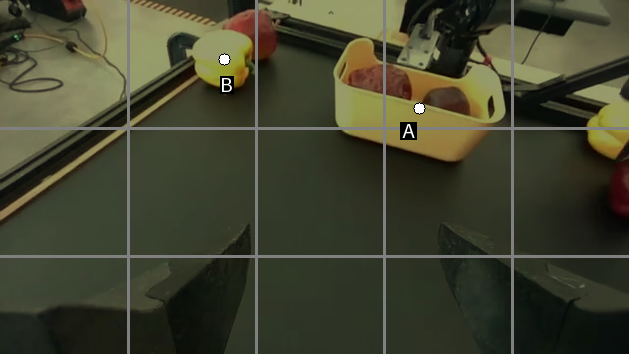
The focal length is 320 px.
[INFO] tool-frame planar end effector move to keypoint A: 106 millimetres right; 8 millimetres up.
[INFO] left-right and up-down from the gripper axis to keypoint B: 139 millimetres left; 63 millimetres up.
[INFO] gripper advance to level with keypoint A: 275 millimetres.
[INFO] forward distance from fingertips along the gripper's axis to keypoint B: 371 millimetres.
